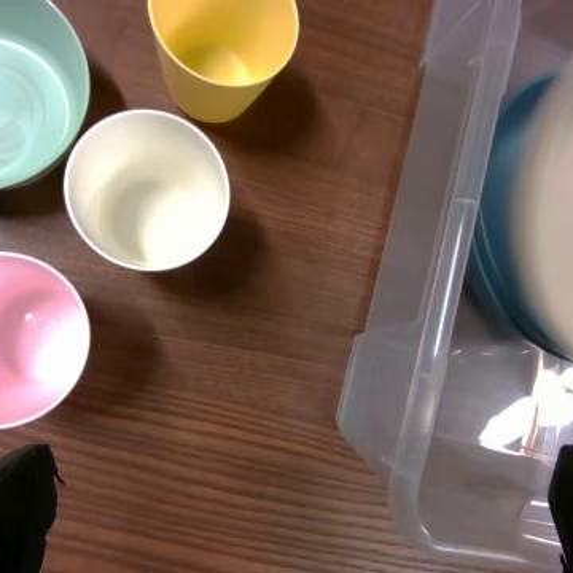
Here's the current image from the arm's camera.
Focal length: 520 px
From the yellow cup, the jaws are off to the right as seen in the photo.
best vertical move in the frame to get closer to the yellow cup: up
